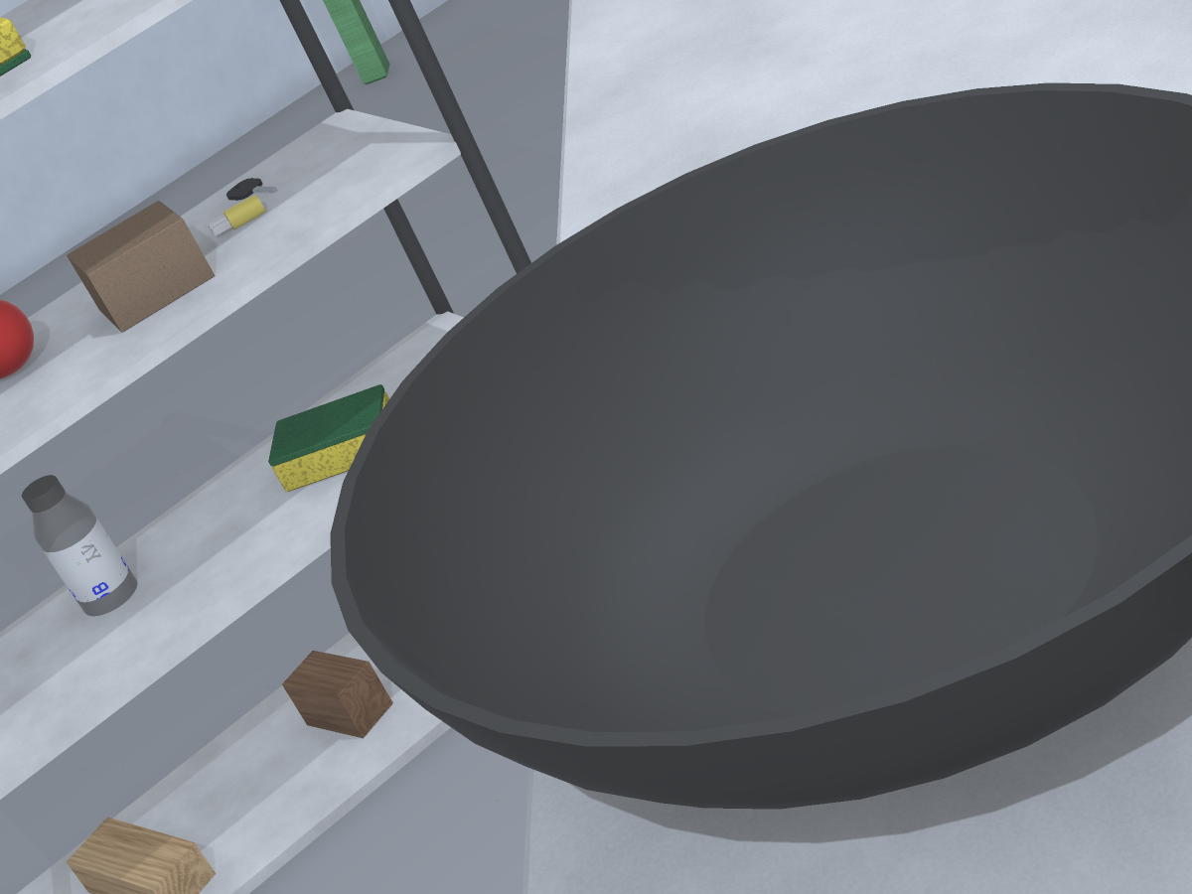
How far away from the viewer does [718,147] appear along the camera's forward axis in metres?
0.596

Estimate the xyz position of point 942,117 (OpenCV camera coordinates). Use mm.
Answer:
(75, -71, 441)

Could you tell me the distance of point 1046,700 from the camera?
0.992ft

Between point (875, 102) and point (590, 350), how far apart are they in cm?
16.9

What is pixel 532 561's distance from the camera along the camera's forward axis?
0.422m

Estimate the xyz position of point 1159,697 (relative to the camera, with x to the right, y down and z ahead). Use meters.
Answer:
(0.097, 0.043, 0.353)

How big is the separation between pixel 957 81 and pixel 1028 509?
0.206 m

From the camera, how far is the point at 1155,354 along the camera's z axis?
1.336 ft

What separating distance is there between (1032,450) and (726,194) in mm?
93

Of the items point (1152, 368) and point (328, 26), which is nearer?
point (1152, 368)

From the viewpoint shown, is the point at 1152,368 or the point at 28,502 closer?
the point at 1152,368

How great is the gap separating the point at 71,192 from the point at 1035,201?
2.642m

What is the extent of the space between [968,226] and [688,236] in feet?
0.203

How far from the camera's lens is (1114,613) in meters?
0.293

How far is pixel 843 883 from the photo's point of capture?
346mm

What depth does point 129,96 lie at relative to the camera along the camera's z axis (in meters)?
2.933

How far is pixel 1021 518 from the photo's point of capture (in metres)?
0.400

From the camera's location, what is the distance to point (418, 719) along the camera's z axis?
1.702m

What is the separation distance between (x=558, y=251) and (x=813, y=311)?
0.058 meters

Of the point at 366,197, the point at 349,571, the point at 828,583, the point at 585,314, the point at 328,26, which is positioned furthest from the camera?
the point at 328,26

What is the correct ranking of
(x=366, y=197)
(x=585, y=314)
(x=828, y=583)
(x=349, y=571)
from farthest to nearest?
1. (x=366, y=197)
2. (x=585, y=314)
3. (x=828, y=583)
4. (x=349, y=571)

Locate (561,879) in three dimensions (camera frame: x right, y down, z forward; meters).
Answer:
(-0.006, 0.079, 0.372)
